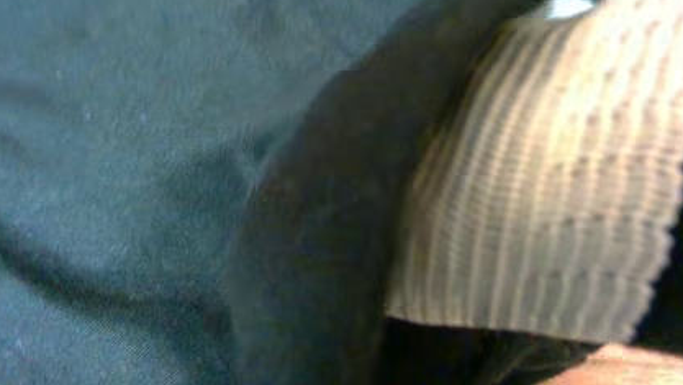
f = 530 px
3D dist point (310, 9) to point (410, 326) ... 0.074 m.
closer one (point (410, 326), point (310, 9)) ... Point (410, 326).
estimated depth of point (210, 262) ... 0.120 m.
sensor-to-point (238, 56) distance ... 0.124 m.
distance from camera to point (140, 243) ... 0.122 m.
